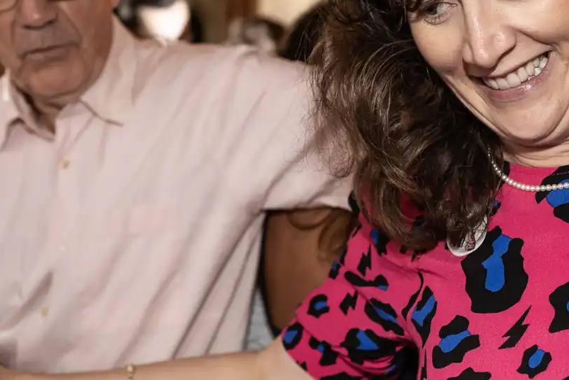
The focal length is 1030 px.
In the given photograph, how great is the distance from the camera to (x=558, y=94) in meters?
1.22

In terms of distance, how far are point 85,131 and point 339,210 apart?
0.54m

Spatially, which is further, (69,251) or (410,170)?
(69,251)

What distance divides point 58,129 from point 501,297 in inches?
41.7

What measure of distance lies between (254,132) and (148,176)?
0.22 meters

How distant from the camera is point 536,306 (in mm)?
1218

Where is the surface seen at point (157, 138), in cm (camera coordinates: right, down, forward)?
(-24, -10, 193)

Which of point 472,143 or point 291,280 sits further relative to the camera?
point 291,280

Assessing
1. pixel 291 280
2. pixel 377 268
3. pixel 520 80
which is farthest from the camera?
pixel 291 280

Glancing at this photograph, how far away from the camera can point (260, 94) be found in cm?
189

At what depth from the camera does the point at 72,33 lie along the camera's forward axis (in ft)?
6.51

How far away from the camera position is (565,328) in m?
1.18

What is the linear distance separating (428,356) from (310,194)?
0.54 metres

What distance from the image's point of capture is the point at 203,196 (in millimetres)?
1887

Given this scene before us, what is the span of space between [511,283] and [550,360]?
0.11 metres

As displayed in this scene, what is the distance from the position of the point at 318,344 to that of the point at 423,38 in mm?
498

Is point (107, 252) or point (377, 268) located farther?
point (107, 252)

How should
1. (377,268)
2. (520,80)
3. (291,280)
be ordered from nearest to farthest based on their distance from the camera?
1. (520,80)
2. (377,268)
3. (291,280)

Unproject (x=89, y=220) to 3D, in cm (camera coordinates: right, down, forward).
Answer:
(-36, 6, 193)

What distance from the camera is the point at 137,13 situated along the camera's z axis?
412 cm

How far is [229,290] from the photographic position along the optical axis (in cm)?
193

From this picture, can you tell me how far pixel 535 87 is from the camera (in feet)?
3.99

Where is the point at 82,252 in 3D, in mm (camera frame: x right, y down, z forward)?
(-374, 116, 1920)
